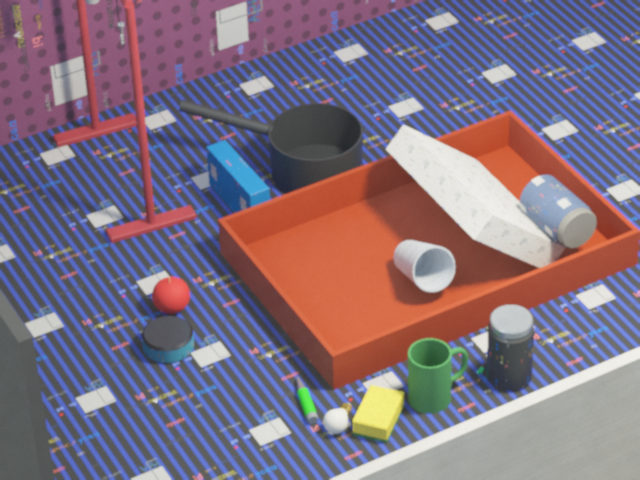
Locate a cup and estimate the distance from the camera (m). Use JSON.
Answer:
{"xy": [425, 264], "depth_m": 3.691}

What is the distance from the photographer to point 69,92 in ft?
13.199

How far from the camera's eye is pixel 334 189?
12.475ft

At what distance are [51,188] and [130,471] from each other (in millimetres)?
736

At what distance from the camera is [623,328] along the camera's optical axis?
358.5cm

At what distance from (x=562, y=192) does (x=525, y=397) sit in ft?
1.653

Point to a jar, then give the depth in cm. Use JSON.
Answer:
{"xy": [558, 211], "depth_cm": 362.2}

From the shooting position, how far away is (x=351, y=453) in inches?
133.17

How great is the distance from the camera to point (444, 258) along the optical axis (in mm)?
3638

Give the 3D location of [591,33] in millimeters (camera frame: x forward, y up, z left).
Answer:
(4237, 405, -533)

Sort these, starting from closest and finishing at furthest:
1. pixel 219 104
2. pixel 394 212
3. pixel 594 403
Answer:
1. pixel 594 403
2. pixel 394 212
3. pixel 219 104

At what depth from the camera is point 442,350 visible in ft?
11.268

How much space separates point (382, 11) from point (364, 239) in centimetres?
69.8

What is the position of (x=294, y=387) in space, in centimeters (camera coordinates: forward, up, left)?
(349.9, -23.9, 4.1)

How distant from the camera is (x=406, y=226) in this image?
3.798 metres

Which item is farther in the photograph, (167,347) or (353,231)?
(353,231)

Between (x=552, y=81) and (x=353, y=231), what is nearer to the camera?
(x=353, y=231)

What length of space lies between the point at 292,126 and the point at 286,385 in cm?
62.4

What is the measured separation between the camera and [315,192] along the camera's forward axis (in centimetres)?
378.3
